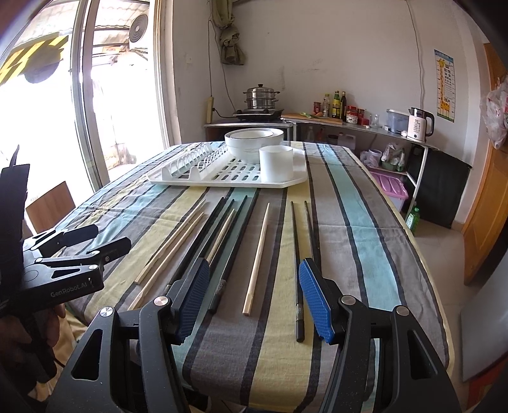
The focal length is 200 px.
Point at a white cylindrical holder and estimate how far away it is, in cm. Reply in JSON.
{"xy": [276, 159], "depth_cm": 34.5}
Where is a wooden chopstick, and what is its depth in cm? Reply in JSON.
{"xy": [249, 297], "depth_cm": 17.7}
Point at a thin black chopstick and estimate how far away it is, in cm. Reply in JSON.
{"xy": [300, 324], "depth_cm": 14.9}
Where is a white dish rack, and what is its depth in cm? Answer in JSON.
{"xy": [182, 169], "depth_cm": 46.2}
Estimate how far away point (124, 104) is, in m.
2.070
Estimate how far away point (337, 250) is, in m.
0.226
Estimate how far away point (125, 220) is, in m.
0.299
